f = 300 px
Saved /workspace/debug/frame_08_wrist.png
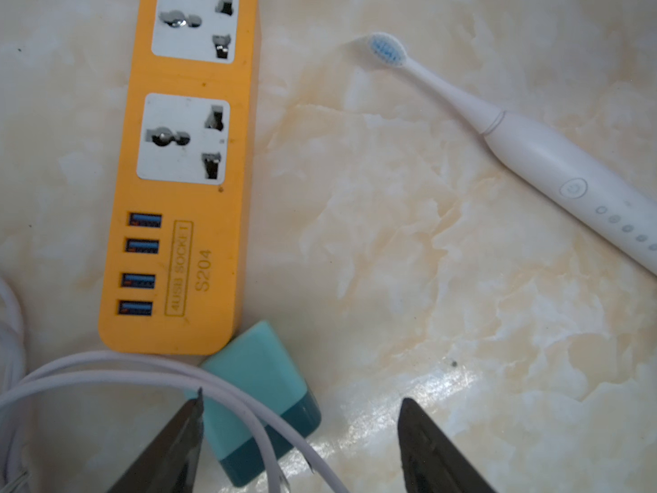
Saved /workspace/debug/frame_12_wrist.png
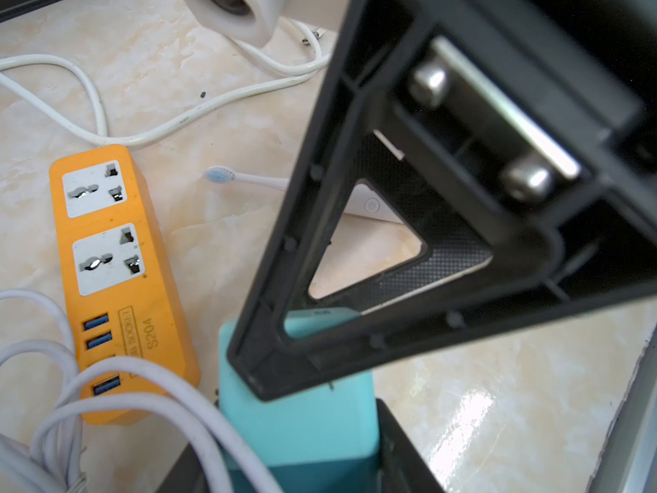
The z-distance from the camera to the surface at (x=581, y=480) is 7.2 inches.
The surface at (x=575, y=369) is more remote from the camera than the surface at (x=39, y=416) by 2.5 inches.
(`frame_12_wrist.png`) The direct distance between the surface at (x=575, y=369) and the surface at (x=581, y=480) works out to 2.3 inches.
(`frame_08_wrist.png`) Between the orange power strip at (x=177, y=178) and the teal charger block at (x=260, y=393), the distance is 3.4 inches.
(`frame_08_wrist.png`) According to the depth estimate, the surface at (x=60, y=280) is 5.0 inches from the camera.
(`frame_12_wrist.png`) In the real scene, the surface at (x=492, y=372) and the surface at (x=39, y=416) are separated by 10.3 inches, point to point.
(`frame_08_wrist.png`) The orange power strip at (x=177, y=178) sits 4.5 inches from the camera.
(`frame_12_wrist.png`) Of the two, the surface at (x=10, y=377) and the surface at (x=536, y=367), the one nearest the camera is the surface at (x=10, y=377).
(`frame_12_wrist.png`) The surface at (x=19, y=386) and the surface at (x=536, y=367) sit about 12.1 inches from each other.
